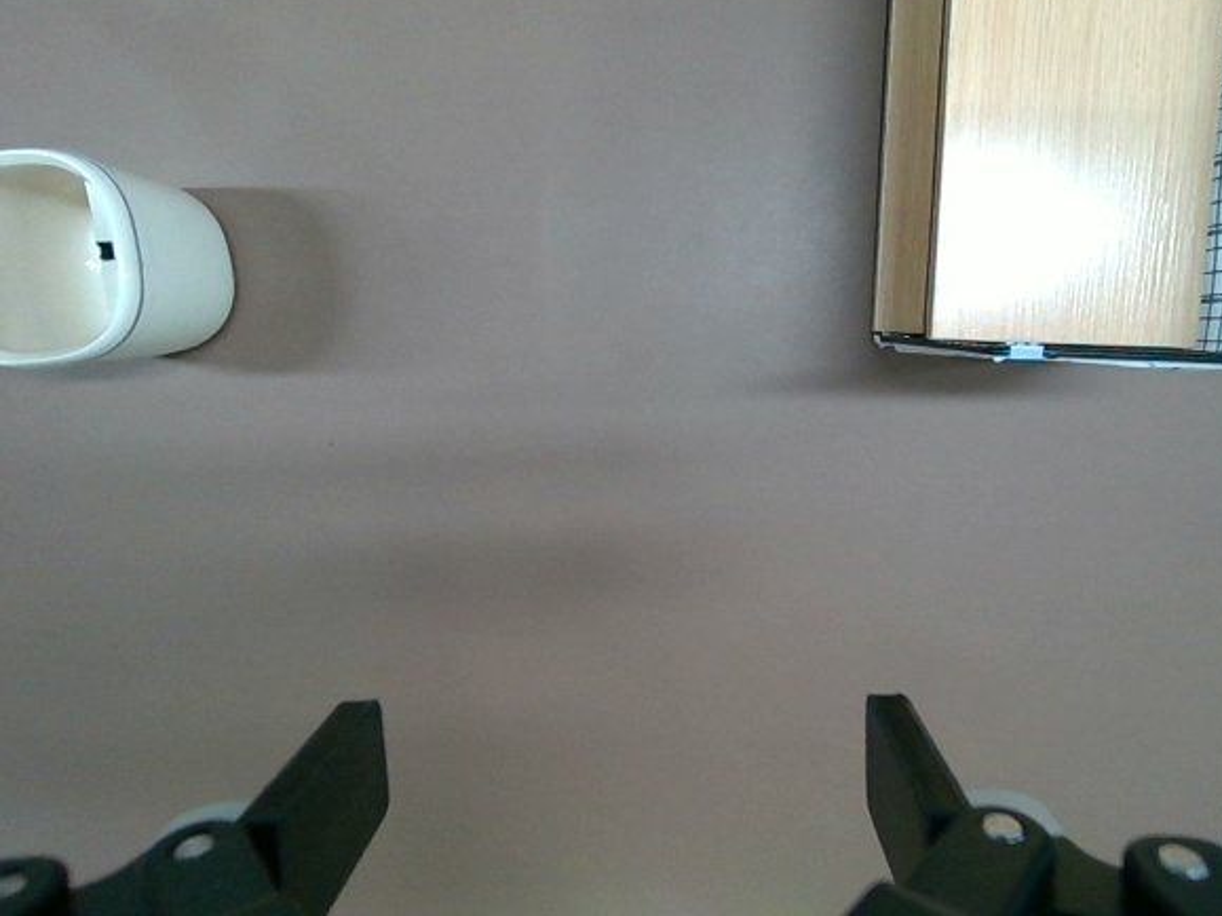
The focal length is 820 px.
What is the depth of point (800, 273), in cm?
61.8
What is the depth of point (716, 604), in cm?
64.8
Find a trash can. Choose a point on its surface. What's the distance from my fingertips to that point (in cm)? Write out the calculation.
Where the fingertips would meet: at (633, 690), depth ≈ 15.5 cm
Trash can: at (115, 260), depth ≈ 49.4 cm
Ahead = object depth − fingertip depth = 49.4 − 15.5 = 33.9 cm
Right of the fingertips ≈ -34.0 cm
Down from the fingertips ≈ -14.6 cm
Straight-line distance = √(ahead² + right² + down²) = √(33.9² + (-34.0)² + (-14.6)²) = 50.2 cm
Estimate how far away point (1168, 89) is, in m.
0.449
